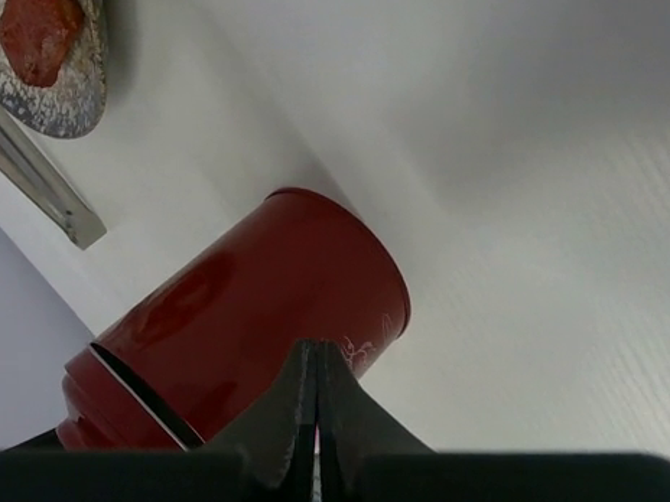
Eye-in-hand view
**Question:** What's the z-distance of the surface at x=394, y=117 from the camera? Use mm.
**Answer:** Estimated at 175 millimetres.

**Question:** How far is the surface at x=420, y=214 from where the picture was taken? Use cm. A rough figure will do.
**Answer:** The camera is 19 centimetres from the surface at x=420, y=214.

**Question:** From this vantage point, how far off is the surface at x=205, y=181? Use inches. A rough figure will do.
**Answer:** I'd estimate 11 inches.

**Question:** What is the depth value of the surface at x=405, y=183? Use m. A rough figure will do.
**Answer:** Somewhere near 0.19 metres.

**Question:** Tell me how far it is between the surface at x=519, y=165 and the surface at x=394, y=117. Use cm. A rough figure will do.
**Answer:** Somewhere around 4 centimetres.

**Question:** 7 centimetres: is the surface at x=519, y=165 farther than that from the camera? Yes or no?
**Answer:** yes

